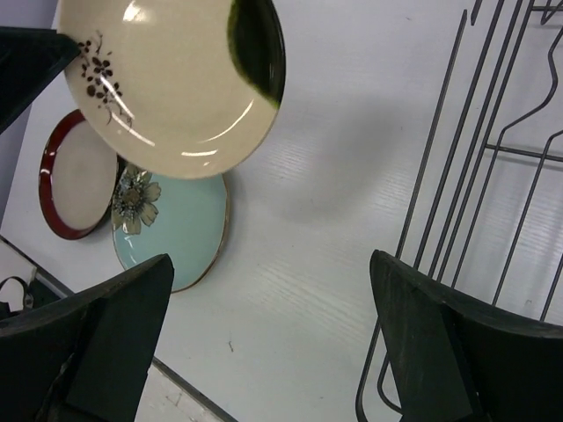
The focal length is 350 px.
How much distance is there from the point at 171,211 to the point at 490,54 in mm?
378

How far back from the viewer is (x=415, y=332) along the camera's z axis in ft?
0.32

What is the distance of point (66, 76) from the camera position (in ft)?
0.77

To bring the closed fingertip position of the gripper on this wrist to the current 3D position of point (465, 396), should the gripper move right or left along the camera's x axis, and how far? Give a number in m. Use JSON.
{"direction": "right", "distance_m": 0.043}

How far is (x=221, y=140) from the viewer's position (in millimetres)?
233

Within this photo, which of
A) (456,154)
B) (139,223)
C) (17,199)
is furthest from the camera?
(17,199)

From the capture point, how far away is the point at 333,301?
13.40 inches

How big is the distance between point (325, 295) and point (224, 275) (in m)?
0.13

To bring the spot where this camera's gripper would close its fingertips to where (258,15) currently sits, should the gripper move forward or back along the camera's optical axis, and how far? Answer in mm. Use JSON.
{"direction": "forward", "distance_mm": 50}

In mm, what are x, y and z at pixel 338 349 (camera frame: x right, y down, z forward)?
(53, 131, 334)

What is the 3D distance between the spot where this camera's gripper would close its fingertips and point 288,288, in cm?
22.4

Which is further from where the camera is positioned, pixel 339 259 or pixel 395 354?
pixel 339 259

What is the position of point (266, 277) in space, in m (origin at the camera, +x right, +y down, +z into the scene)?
(-0.019, 0.069, 0.379)

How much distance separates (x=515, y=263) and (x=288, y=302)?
208 mm

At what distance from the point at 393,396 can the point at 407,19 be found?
1.145ft

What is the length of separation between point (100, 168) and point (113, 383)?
50.0cm

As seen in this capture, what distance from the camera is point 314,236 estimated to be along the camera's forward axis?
13.98 inches

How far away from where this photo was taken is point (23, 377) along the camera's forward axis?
64mm

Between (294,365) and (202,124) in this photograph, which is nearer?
(202,124)

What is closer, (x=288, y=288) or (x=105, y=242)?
(x=288, y=288)

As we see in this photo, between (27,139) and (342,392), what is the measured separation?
697 mm

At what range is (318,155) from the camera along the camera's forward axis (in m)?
0.36

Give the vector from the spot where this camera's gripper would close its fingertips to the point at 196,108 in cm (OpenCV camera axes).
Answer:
(-5.3, -9.0, 8.4)

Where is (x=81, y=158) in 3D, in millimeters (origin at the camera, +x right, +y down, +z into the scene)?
(-323, -88, 551)

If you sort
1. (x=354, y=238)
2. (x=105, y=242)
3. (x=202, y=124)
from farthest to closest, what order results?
1. (x=105, y=242)
2. (x=354, y=238)
3. (x=202, y=124)

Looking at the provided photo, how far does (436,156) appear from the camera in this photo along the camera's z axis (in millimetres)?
305

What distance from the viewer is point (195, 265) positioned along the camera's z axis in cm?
41.3
